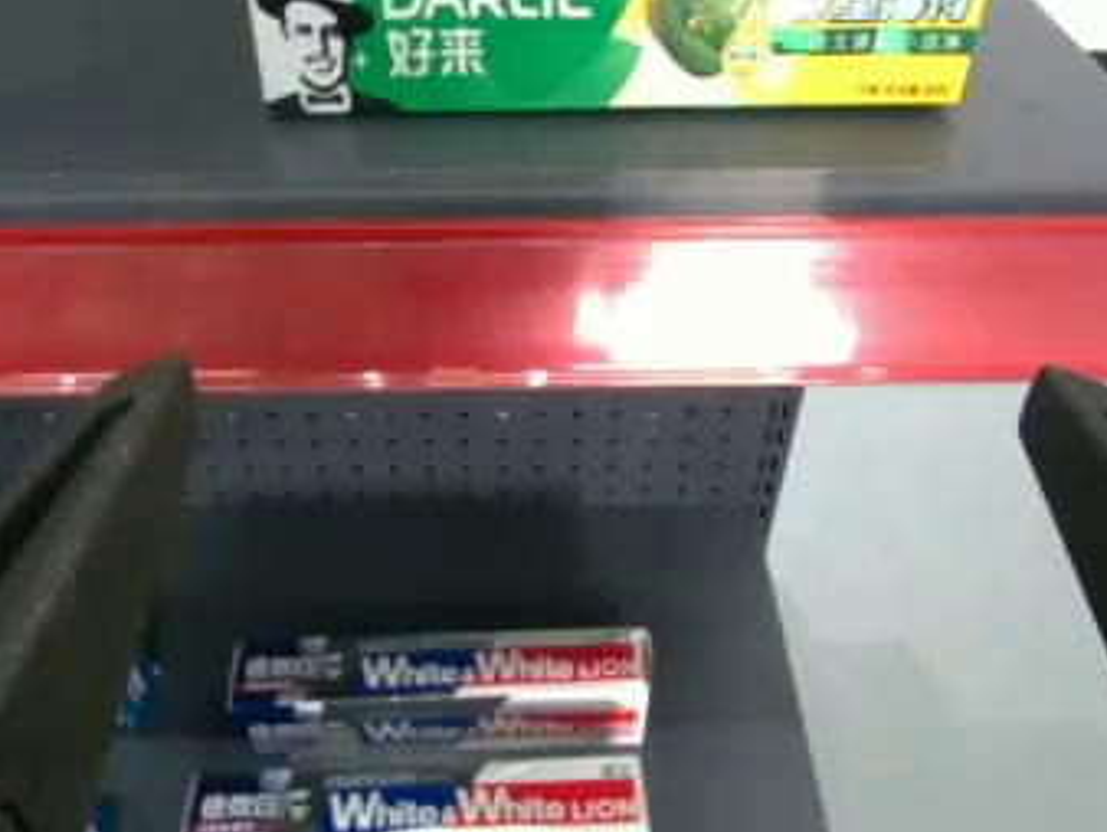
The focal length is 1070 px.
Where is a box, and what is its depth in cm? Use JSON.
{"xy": [433, 4], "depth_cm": 26.9}
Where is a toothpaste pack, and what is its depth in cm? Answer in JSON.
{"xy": [506, 823], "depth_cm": 53.4}
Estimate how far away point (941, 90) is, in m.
0.292
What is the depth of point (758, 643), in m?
0.667
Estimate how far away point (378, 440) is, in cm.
71.9
